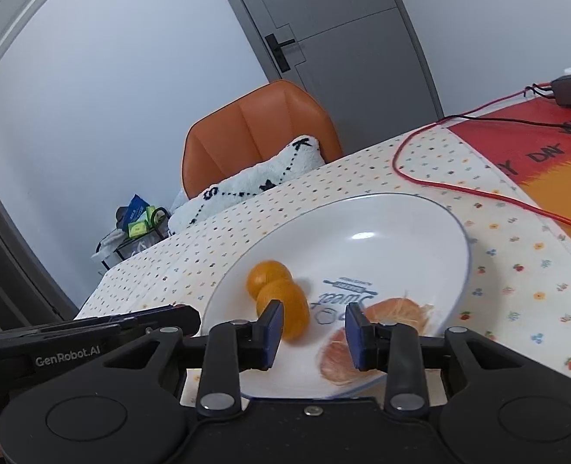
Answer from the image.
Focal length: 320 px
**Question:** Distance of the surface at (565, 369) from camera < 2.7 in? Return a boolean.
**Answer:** false

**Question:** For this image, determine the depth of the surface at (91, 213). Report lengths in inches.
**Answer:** Around 86.5 in.

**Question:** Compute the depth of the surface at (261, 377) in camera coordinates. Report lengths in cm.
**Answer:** Roughly 19.9 cm from the viewpoint.

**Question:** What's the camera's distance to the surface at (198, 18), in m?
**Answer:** Looks like 1.529 m.

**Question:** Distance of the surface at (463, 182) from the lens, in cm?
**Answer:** That's 30.0 cm.

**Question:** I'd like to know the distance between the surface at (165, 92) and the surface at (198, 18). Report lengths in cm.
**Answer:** They're about 49.9 cm apart.

